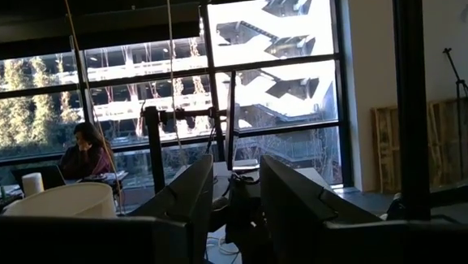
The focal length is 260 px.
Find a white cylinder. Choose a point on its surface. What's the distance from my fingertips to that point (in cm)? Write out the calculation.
Where the fingertips would meet: pixel (235, 166), depth ≈ 11.0 cm
White cylinder: pixel (83, 199), depth ≈ 45.4 cm
Forward = object depth − fingertip depth = 45.4 − 11.0 = 34.4 cm
Right of the fingertips ≈ -23.3 cm
Down from the fingertips ≈ 11.8 cm
Straight-line distance = √(forward² + right² + down²) = √(34.4² + (-23.3)² + 11.8²) = 43.2 cm
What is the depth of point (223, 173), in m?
1.313
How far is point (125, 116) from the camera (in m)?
3.276
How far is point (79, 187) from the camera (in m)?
0.480
